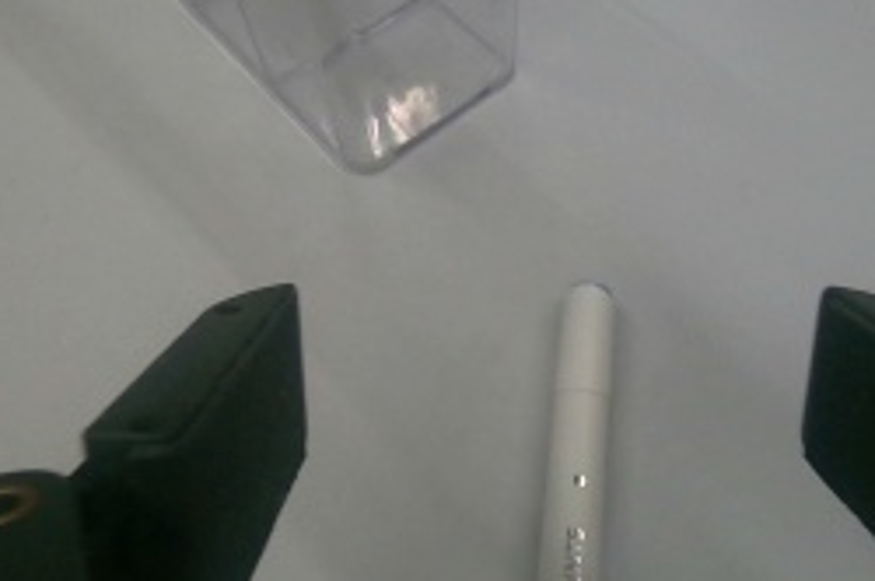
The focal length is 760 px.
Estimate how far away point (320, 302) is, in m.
0.192
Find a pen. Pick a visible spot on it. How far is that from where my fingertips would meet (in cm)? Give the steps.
Where the fingertips would meet: pixel (531, 327), depth ≈ 11.2 cm
Pen: pixel (579, 495), depth ≈ 15.8 cm
Ahead = object depth − fingertip depth = 15.8 − 11.2 = 4.6 cm
Right of the fingertips ≈ 1.4 cm
Down from the fingertips ≈ 3.8 cm
Distance = √(ahead² + right² + down²) = √(4.6² + 1.4² + 3.8²) = 6.1 cm
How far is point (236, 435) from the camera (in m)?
0.075
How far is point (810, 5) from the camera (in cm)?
24.2
